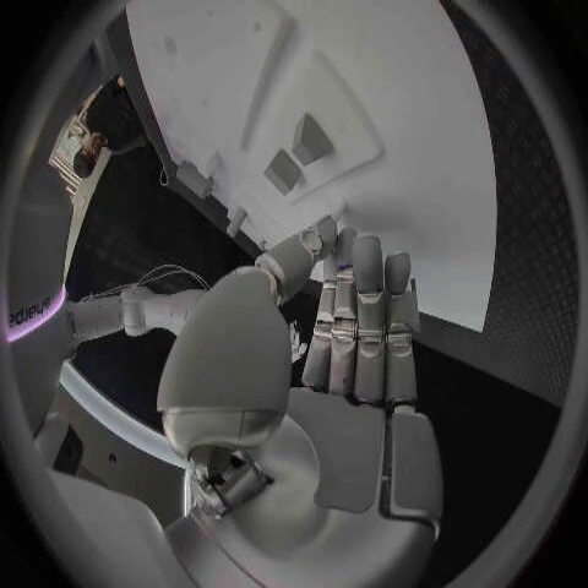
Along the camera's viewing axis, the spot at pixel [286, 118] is 8 centimeters out.
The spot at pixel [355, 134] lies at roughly 6 centimeters from the camera.
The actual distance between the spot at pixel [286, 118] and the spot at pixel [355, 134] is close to 4 centimeters.
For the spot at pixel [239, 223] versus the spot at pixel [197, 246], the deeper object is the spot at pixel [197, 246].
